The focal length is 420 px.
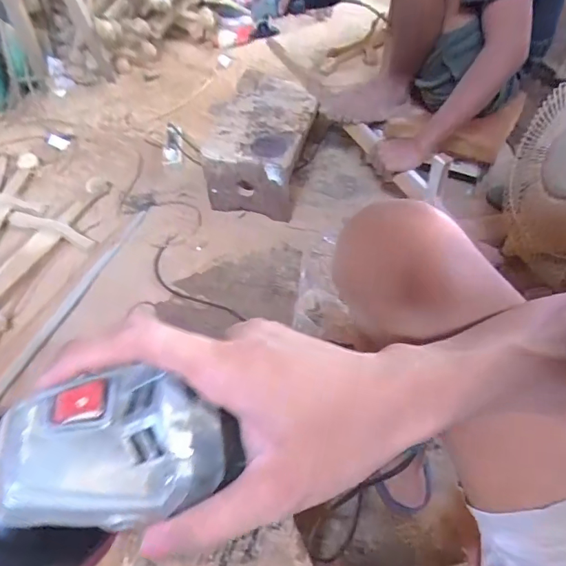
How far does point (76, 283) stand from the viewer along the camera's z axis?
1012 mm

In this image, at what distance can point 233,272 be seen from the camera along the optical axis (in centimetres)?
104.8

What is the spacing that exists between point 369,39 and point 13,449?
5.209 ft

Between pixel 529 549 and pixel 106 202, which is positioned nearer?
pixel 529 549

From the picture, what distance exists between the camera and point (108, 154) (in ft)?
4.350

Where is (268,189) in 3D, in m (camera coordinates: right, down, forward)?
(-0.037, -0.234, 1.061)

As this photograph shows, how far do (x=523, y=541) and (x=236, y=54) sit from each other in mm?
1908

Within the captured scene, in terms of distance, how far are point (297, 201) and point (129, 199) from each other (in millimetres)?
467

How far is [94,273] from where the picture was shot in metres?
1.033

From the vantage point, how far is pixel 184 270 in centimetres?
104.1

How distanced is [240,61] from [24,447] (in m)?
1.890

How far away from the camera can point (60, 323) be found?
952 mm

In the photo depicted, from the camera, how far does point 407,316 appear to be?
0.308 metres

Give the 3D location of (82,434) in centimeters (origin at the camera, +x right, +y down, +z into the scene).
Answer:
(-8.4, 6.4, 17.8)

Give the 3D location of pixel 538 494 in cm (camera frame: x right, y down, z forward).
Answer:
(20.9, 17.3, 34.7)

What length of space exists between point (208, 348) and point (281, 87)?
3.787ft

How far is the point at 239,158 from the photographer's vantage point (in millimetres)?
1008

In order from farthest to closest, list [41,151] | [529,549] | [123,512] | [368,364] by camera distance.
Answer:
[41,151], [529,549], [368,364], [123,512]

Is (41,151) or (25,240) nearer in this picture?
(25,240)

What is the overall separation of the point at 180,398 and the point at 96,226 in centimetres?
105.7

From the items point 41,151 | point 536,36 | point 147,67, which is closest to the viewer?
point 536,36

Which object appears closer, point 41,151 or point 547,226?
point 547,226

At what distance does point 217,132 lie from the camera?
105.7 centimetres
